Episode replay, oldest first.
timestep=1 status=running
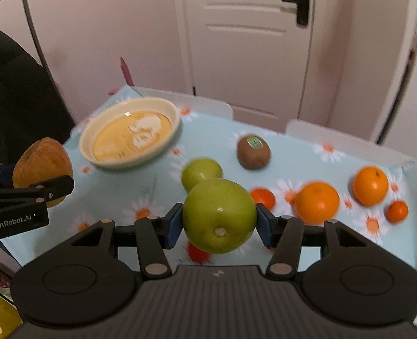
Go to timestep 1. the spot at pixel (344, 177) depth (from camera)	11.4 inches
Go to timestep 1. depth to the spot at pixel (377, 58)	12.7 inches
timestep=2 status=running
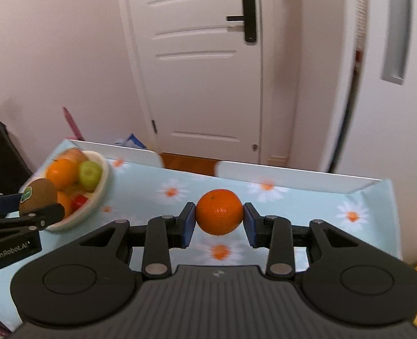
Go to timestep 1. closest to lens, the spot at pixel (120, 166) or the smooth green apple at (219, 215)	The smooth green apple at (219, 215)
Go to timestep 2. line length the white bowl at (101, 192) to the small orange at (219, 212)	11.0 inches
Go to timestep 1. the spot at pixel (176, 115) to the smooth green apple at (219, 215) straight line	11.5 inches
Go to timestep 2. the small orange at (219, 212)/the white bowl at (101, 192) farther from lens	The white bowl
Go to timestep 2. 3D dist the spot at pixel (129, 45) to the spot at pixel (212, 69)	22.3 inches
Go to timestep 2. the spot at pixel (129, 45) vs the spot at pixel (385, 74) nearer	The spot at pixel (385, 74)
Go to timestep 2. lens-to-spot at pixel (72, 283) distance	1.8 inches
